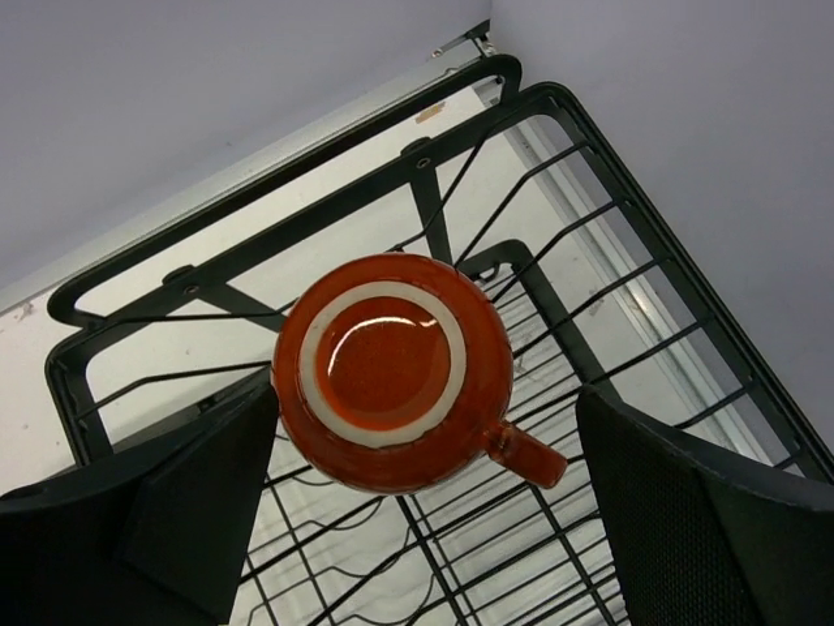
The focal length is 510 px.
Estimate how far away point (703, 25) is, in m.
0.27
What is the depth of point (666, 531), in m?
0.09
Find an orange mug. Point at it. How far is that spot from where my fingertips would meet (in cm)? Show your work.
Where the fingertips would meet: at (422, 382), depth ≈ 14.9 cm
Orange mug: at (392, 361), depth ≈ 15.4 cm
Ahead = object depth - fingertip depth = 15.4 - 14.9 = 0.5 cm
Right of the fingertips ≈ -0.9 cm
Down from the fingertips ≈ -0.6 cm
Straight-line distance = sqrt(ahead^2 + right^2 + down^2) = sqrt(0.5^2 + (-0.9)^2 + (-0.6)^2) = 1.2 cm
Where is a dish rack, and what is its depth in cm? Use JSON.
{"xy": [485, 548], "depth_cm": 36.4}
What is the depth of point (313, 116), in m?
0.47
